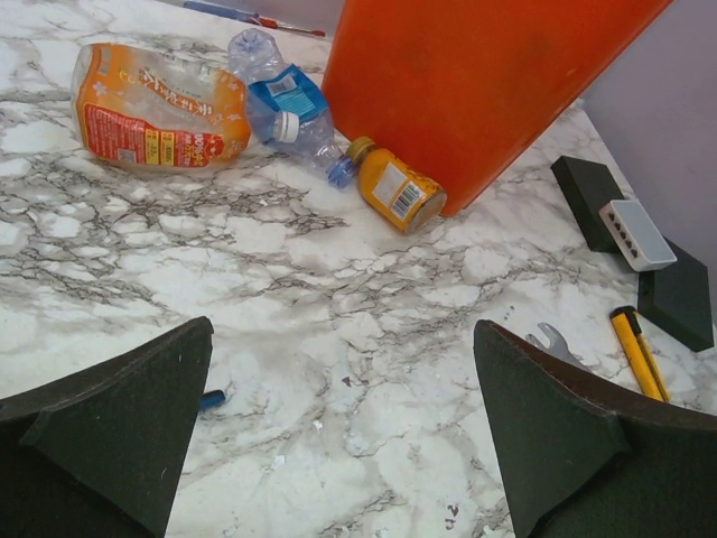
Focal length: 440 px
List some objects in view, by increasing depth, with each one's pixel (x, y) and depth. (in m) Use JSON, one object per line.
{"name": "blue pen", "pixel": [214, 398], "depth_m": 0.321}
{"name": "orange plastic container", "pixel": [456, 90], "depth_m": 0.419}
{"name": "orange bottle", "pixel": [404, 196], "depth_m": 0.450}
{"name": "clear plastic bottle", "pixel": [254, 56], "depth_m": 0.477}
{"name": "yellow utility knife", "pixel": [624, 321], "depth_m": 0.539}
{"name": "white plastic device", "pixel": [641, 243], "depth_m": 0.582}
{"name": "black rectangular block", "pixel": [587, 186], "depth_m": 0.647}

